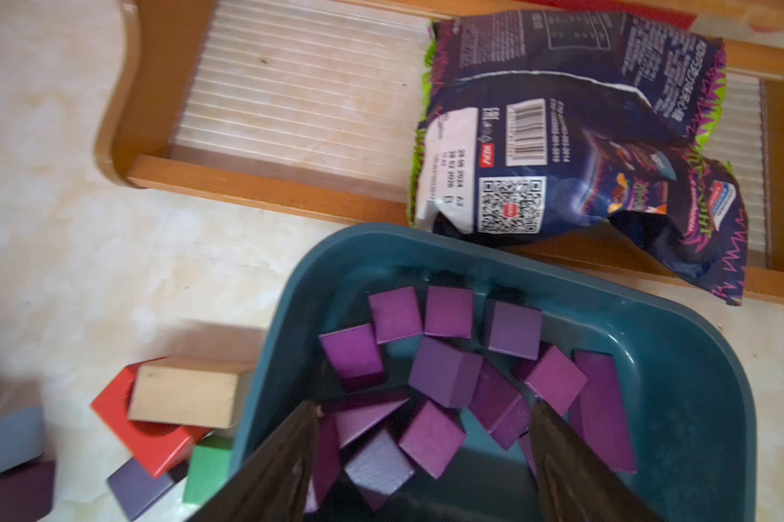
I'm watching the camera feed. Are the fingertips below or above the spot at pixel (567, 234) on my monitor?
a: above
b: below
b
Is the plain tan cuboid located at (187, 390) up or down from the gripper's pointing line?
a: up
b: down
b
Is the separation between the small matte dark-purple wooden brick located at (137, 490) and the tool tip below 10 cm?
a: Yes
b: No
b
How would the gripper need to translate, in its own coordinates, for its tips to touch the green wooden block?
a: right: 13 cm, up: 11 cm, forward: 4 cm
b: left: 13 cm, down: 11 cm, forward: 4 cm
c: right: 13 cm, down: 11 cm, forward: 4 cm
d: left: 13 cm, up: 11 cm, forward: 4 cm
b
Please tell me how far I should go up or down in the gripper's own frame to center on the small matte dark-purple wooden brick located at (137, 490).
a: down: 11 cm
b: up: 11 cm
a
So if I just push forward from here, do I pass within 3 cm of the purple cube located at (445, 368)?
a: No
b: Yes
a
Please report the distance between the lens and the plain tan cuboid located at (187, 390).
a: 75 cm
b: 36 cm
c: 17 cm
c
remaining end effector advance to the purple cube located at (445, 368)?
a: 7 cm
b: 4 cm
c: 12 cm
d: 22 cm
a
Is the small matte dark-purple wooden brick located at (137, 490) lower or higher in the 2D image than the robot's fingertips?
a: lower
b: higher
a
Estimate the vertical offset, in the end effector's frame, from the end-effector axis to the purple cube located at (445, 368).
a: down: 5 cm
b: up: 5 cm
a
